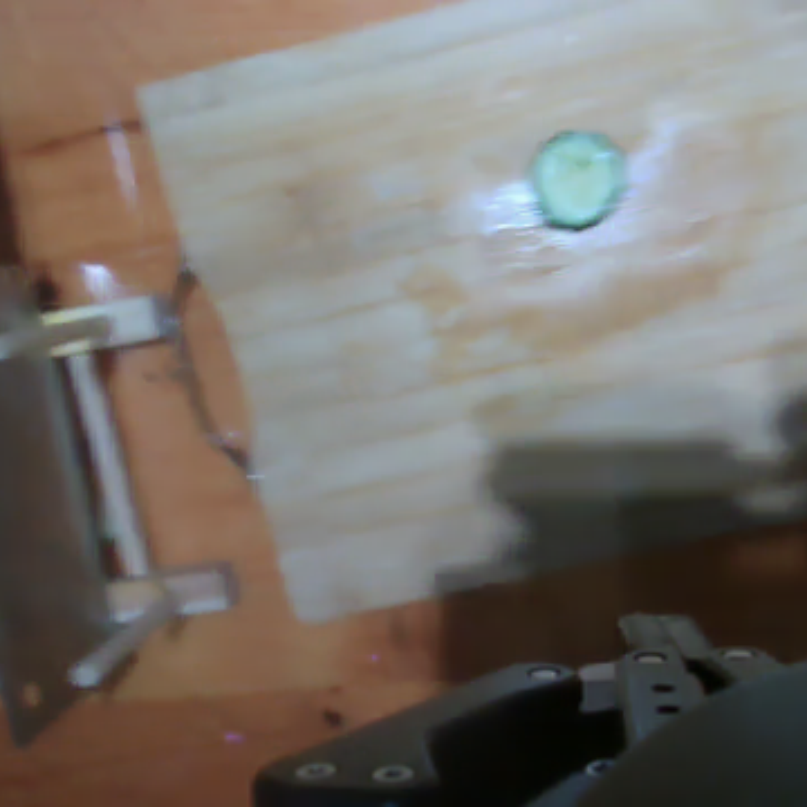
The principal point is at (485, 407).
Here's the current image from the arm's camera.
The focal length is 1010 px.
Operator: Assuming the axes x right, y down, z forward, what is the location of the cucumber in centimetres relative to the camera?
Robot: 3.7, -9.6, 40.9
